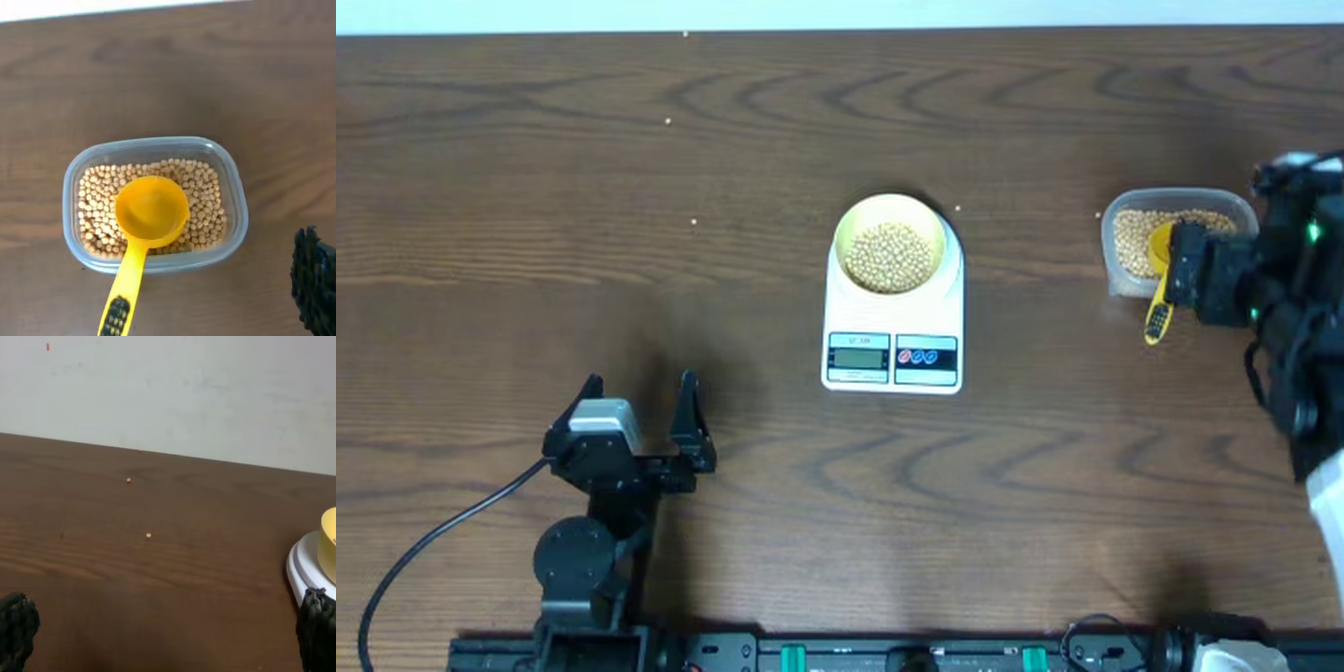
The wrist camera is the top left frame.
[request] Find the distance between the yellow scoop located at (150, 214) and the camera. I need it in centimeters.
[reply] It's roughly 27.3 cm from the lens.
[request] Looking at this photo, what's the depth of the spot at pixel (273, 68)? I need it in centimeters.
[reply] Somewhere near 44.4 cm.
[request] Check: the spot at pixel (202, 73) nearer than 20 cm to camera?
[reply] no
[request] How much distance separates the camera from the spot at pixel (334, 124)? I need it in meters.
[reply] It's about 0.411 m away.
